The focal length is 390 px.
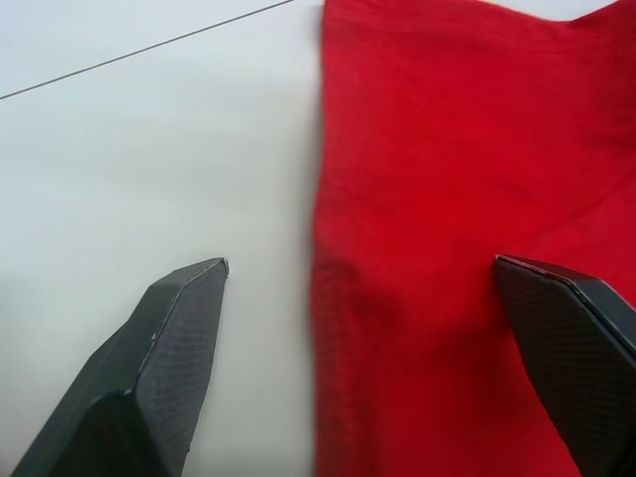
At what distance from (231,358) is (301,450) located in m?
0.025

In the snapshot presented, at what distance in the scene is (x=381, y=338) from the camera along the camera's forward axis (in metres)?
0.090

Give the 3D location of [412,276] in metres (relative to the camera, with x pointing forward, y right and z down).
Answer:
(0.096, 0.023, 0.010)

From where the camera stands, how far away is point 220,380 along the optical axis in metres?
0.088

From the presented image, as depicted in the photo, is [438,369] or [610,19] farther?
[610,19]

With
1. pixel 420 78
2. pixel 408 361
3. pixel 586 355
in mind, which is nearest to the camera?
pixel 586 355

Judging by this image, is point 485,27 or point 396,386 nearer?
point 396,386

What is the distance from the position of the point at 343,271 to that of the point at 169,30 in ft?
0.398

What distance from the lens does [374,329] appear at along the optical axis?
0.091 m

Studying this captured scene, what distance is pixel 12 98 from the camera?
130mm

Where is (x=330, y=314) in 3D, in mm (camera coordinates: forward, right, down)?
(93, 3, 18)

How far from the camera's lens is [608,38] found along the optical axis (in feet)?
0.498

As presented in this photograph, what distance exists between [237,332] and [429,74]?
0.358 feet

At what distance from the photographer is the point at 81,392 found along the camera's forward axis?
57 mm

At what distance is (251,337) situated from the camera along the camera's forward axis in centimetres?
9.3

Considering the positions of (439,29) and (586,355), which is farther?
(439,29)

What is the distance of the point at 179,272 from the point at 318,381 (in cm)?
3.9

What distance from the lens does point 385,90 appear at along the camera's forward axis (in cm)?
13.3

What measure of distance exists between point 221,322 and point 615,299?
0.262 ft

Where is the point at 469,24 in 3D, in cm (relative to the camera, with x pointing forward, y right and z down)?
(14.9, 5.8, -8.2)

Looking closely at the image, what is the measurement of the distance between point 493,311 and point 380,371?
0.098 ft

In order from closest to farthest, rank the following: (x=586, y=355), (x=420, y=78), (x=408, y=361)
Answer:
(x=586, y=355) → (x=408, y=361) → (x=420, y=78)

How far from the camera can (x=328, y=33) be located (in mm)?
146
